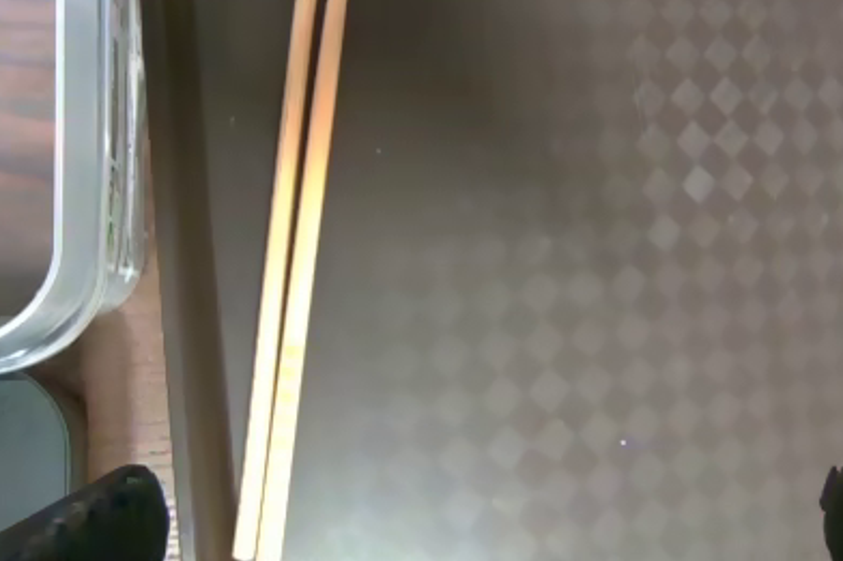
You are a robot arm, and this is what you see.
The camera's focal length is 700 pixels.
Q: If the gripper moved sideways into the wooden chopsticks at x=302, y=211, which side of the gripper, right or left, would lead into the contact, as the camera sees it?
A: left
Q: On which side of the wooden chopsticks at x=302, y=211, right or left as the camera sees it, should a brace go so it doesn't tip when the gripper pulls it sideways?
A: right
